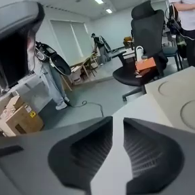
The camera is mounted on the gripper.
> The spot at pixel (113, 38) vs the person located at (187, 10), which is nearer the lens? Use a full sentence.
Of the spot at pixel (113, 38) and the person located at (187, 10), the one in front from the camera's view is the person located at (187, 10).
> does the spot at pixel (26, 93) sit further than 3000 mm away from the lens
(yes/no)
No
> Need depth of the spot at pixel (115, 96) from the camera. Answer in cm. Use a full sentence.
In camera coordinates, the spot at pixel (115, 96) has a depth of 171.9 cm.
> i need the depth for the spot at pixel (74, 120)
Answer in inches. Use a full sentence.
The spot at pixel (74, 120) has a depth from the camera of 64.4 in.
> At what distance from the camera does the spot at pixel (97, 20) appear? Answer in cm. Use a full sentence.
The distance between the lens and the spot at pixel (97, 20) is 452.4 cm.
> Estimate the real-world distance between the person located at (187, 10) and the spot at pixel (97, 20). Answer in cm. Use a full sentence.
The person located at (187, 10) and the spot at pixel (97, 20) are 524.2 cm apart.
